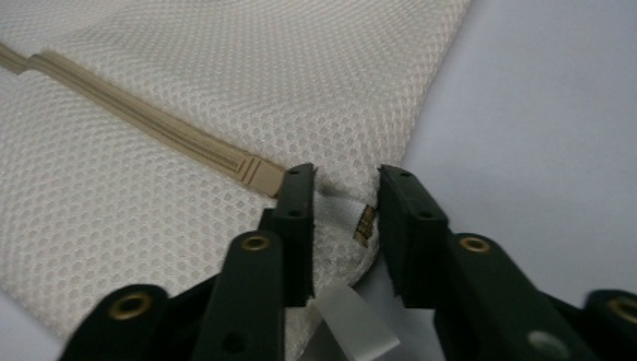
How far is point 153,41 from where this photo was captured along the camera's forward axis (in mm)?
156

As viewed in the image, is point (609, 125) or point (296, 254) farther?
point (609, 125)

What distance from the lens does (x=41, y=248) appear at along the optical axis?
0.332 feet

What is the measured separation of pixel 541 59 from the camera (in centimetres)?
13.9

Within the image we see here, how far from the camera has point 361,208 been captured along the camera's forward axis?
9.9 cm

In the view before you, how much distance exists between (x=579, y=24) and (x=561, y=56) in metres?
0.023

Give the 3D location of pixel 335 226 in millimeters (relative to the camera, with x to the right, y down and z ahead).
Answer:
(5, 14, 97)

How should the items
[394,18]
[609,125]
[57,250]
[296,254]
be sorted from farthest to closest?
1. [394,18]
2. [609,125]
3. [57,250]
4. [296,254]

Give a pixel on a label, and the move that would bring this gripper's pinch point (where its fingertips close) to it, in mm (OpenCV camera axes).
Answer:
[365,221], offset (5, 6, -15)

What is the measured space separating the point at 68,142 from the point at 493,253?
14.4 cm

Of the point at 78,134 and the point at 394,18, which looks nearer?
the point at 78,134

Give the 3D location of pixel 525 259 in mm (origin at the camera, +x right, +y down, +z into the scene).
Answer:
(65, 25, 102)

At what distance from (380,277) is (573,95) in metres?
0.109

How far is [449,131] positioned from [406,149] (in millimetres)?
23

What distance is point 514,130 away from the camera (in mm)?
124

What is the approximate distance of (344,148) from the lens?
0.338ft

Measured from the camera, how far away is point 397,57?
5.12 inches

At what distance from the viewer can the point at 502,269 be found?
0.059m
